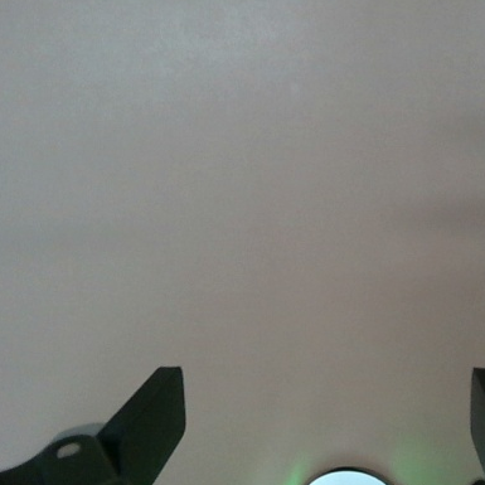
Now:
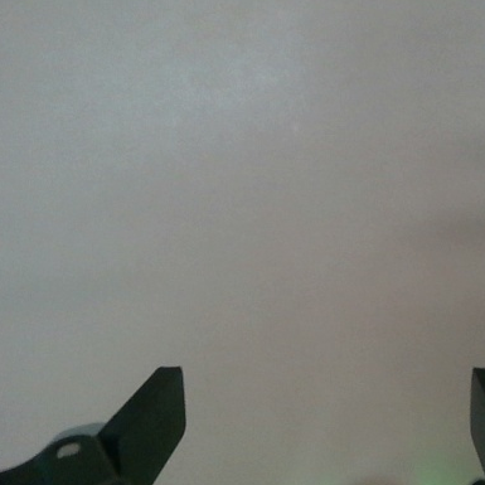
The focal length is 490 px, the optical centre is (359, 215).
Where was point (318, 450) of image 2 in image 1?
[296, 423]
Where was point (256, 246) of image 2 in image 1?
[244, 211]
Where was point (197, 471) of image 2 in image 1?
hidden
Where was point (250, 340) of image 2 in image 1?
[232, 309]
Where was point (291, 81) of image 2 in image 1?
[293, 37]
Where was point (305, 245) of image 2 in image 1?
[296, 214]
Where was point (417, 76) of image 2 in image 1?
[429, 42]
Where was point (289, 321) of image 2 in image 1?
[274, 292]
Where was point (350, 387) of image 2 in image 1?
[334, 363]
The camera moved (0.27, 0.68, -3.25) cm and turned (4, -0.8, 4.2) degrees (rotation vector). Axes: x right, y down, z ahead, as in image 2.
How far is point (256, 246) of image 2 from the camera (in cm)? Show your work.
Same point in image 1: (244, 211)
Lens distortion: small
With the camera's turn undone = (244, 211) rotated by (-4, 0.8, -4.2) degrees = (252, 253)
Disparity in y = 253 - 246 = 7 px, too small to triangulate
Estimated depth ≈ 61.4 cm
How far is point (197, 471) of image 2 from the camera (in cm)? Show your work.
Same point in image 1: hidden, so can't triangulate
Estimated depth ≈ 69.0 cm
